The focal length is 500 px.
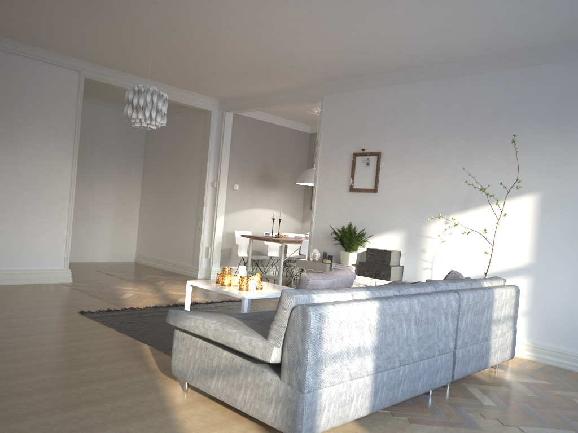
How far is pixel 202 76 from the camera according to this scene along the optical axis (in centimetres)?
644

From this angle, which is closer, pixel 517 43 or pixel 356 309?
pixel 356 309

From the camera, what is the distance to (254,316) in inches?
125

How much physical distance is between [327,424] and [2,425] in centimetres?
151

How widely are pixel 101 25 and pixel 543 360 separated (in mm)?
5158

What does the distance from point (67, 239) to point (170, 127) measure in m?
3.02

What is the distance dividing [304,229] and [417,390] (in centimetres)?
649

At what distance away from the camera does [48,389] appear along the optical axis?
282 cm

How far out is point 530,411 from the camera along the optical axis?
3136 mm

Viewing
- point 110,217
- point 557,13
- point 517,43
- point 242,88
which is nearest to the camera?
point 557,13

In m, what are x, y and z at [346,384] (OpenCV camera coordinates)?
(0.28, 0.78, 2.45)

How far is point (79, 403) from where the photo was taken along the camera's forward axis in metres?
2.65

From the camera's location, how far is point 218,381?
264 centimetres

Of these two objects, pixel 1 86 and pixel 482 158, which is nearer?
pixel 482 158

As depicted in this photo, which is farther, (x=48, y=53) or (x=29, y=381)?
(x=48, y=53)

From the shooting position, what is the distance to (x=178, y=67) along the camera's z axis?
613 centimetres

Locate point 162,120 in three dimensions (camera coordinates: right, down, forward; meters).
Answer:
(-1.06, -0.87, 4.20)

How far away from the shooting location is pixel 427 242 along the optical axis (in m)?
5.26

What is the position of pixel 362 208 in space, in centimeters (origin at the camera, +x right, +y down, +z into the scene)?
(86, -19, 586)

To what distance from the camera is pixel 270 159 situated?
343 inches

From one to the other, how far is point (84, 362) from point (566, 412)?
3139 mm

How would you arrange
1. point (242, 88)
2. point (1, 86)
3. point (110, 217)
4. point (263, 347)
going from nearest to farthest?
1. point (263, 347)
2. point (1, 86)
3. point (242, 88)
4. point (110, 217)

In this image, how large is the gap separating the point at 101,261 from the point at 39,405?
21.2ft
